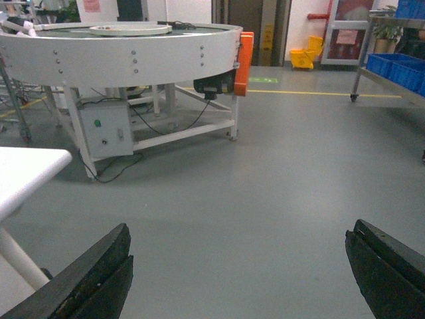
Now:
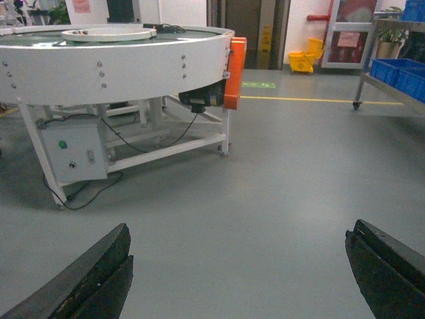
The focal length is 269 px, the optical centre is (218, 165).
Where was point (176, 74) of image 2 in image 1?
[195, 62]
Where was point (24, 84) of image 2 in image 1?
[69, 70]
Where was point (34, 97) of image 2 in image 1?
[77, 80]
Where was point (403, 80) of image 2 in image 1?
[395, 72]
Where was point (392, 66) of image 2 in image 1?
[385, 60]
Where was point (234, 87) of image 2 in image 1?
[243, 76]
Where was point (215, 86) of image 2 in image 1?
[226, 75]
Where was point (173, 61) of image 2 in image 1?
[193, 51]
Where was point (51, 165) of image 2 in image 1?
[86, 142]
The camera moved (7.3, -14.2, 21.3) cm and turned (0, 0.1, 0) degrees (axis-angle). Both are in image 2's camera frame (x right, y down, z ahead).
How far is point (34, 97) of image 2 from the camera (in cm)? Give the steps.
In image 1: (77, 80)
Lens distortion: small
With the camera's turn undone = (77, 80) rotated by (0, -0.1, 0) degrees = (76, 80)
Shift in x = 76 − 34 = 42 px
Pixels from centre = 76 − 218 = -142 px
Depth = (focal length × move right − pixels from centre × move ahead) / shift = (269 × 7.3 − (-142) × 21.3) / 42 = (1963.7 − (-3024.6)) / 42 = 4988.3 / 42 = 118.8 cm
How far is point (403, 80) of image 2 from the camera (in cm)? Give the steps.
In image 1: (395, 72)
Lens distortion: small
With the camera's turn undone = (395, 72) rotated by (0, -0.1, 0) degrees = (394, 72)
Shift in x = 394 − 403 = -9 px, too small to triangulate
Depth ≈ 218.6 cm
